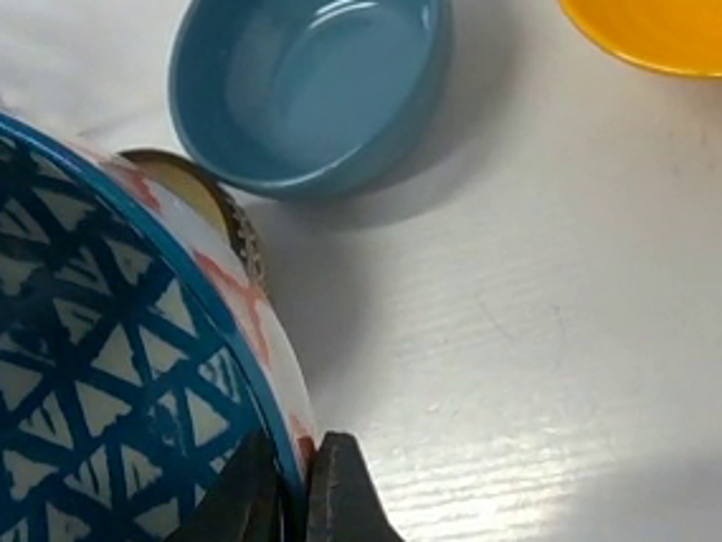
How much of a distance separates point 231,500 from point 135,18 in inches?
16.24

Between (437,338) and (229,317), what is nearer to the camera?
(229,317)

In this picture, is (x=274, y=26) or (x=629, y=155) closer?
(x=629, y=155)

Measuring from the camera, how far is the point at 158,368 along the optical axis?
177 millimetres

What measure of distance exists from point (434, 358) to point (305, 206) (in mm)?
88

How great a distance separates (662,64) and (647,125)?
0.050m

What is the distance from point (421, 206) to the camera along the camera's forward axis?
0.378m

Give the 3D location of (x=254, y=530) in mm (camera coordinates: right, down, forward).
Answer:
(-11, 27, 101)

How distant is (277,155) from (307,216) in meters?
0.028

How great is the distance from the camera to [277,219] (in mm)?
408

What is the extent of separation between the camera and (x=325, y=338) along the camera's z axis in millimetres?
380

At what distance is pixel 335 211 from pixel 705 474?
171mm

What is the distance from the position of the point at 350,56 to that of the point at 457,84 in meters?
0.047

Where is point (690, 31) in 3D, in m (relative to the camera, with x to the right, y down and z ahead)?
(0.106, -0.077, 0.329)

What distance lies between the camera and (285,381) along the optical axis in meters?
0.135

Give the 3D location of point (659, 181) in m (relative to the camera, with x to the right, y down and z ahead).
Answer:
(0.100, -0.030, 0.339)

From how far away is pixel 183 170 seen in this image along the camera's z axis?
14.37 inches

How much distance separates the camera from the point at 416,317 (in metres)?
0.365

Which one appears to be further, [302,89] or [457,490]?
[302,89]

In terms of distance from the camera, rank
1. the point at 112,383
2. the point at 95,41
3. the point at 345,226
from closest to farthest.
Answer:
the point at 112,383, the point at 345,226, the point at 95,41

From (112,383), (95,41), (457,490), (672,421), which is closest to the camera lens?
(112,383)

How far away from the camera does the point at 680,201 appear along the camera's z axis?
334mm

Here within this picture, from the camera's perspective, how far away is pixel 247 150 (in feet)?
1.322
